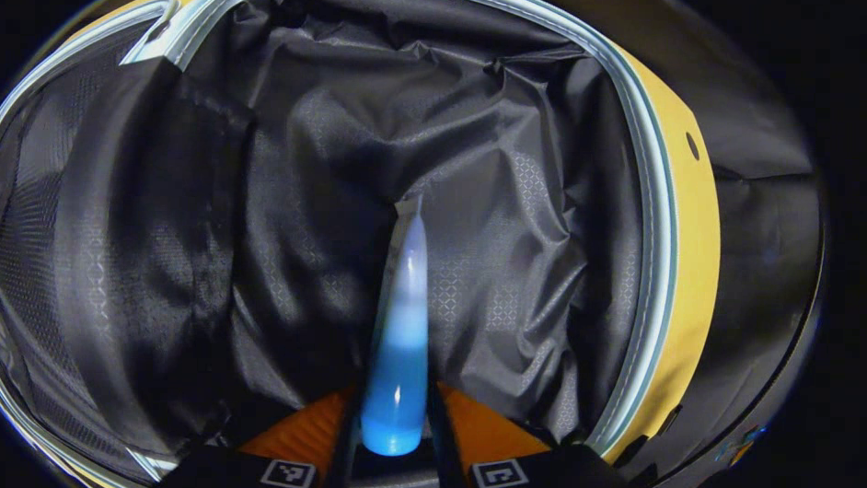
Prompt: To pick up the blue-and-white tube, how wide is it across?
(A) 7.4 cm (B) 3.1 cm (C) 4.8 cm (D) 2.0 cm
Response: D

